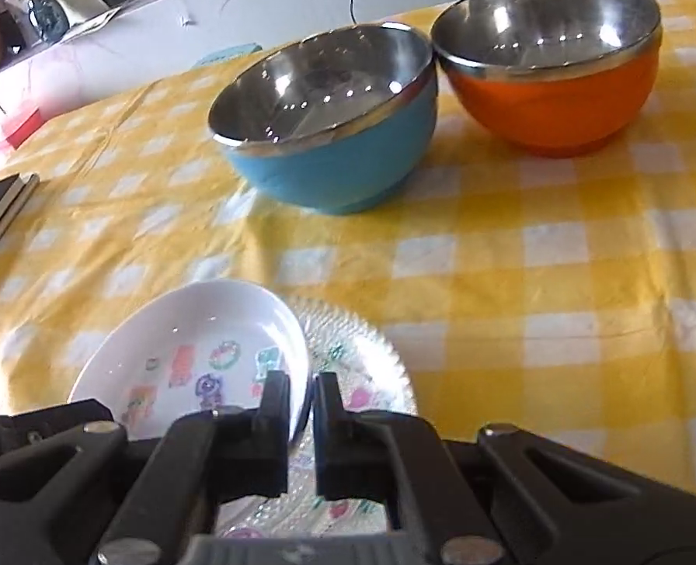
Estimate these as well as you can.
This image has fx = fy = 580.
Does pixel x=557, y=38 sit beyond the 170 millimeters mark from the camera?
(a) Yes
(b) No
(a)
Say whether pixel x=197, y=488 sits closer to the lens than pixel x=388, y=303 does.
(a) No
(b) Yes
(b)
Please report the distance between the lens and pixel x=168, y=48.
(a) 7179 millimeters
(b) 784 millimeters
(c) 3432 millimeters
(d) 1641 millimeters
(d)
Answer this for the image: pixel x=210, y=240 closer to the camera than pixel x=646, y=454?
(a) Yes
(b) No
(b)
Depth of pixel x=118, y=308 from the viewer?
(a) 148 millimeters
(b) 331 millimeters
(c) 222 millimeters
(b)
